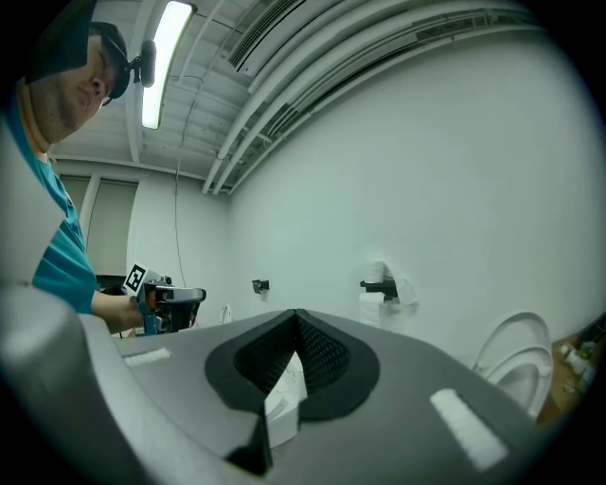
Q1. Would you say the spot at (x=204, y=232) or the spot at (x=342, y=286) is farther from the camera? Reply in plain English.
A1. Looking at the spot at (x=204, y=232) and the spot at (x=342, y=286), the one further back is the spot at (x=204, y=232).

Q2. Find the distance between the spot at (x=404, y=308) and the camera. Report lengths in cm. Reply in plain English.
A2. From where the picture was taken, the spot at (x=404, y=308) is about 58 cm away.

Q3. Seen from the camera, which is farther off, the spot at (x=186, y=145) or the spot at (x=334, y=252)? Reply in plain English.
A3. Of the two, the spot at (x=186, y=145) and the spot at (x=334, y=252), the farther is the spot at (x=186, y=145).

